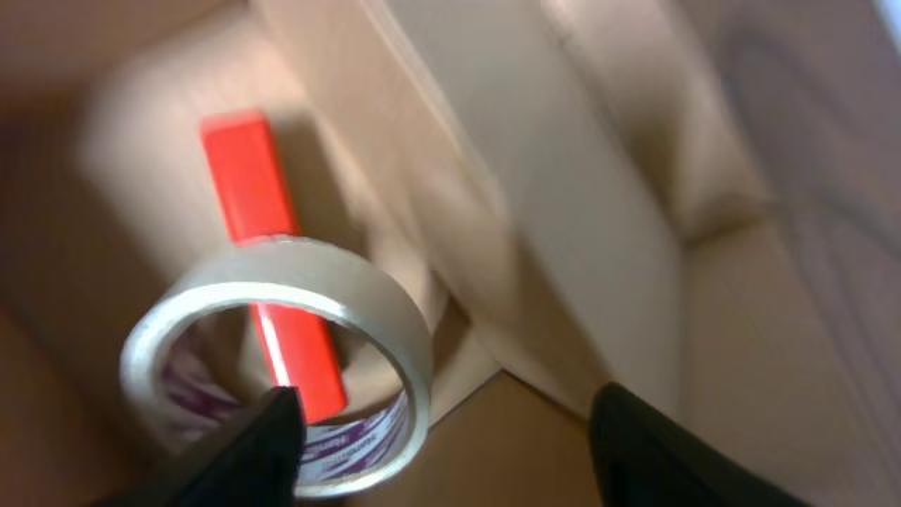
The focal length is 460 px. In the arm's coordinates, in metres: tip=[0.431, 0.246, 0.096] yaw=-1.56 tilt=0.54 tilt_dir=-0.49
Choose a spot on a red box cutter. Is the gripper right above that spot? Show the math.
Red box cutter: pixel (240, 145)
Going straight down, the gripper lands at: (381, 344)
Gap right in the image: about -0.052 m
Gap up in the image: about 0.073 m
Image right, in the arm's axes = (cos(yaw), sin(yaw)) = (cos(-1.56), sin(-1.56)) = (0.011, -1.000)
Image up, in the arm's axes = (-sin(yaw), cos(yaw)) = (1.000, 0.011)
Move = gap right * image right + gap up * image up = -0.052 * (0.011, -1.000) + 0.073 * (1.000, 0.011) = (0.072, 0.053) m
Target = tip + move = (0.431, 0.246) + (0.072, 0.053) = (0.503, 0.299) m
Length of the move = sqrt(0.072^2 + 0.053^2) = 0.089 m
Lined up (within 0.02 m)? 0.089 >= 0.02, so no
